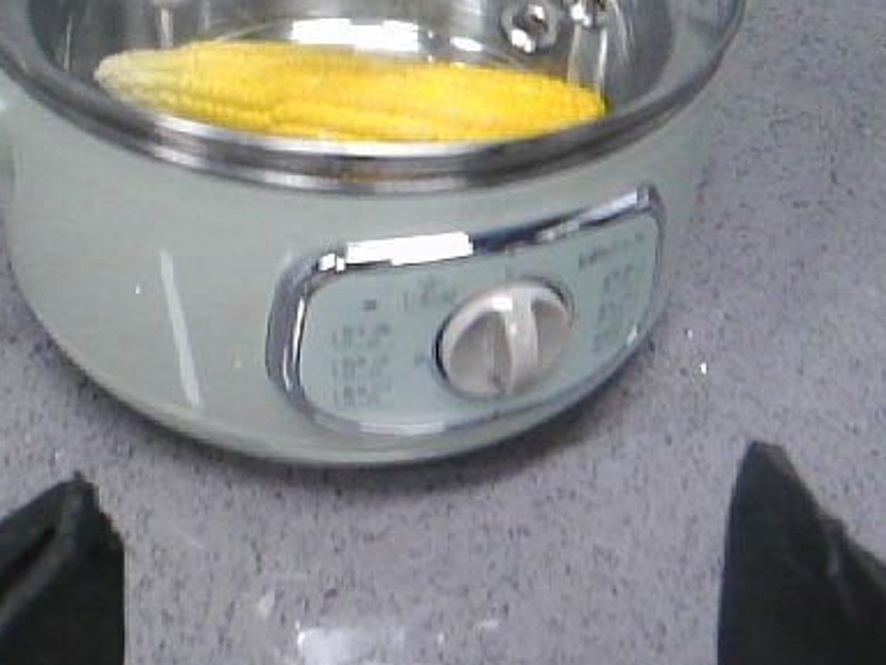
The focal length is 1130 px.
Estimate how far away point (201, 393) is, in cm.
33.6
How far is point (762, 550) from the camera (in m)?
0.11
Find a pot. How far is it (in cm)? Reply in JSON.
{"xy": [308, 299], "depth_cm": 29.6}
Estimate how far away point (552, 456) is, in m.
0.39
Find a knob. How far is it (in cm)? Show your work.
Position in the image: (504, 342)
Endpoints: (440, 367), (571, 314)
Apparent size = sqrt((571 - 440)**2 + (367 - 314)**2) = 141 px
True size ~ 3.9 cm
Distance = focal length * true size / apparent size = 1130 * 3.9 / 141 = 31.3 cm
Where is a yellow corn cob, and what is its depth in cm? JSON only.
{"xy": [278, 88], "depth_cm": 37.6}
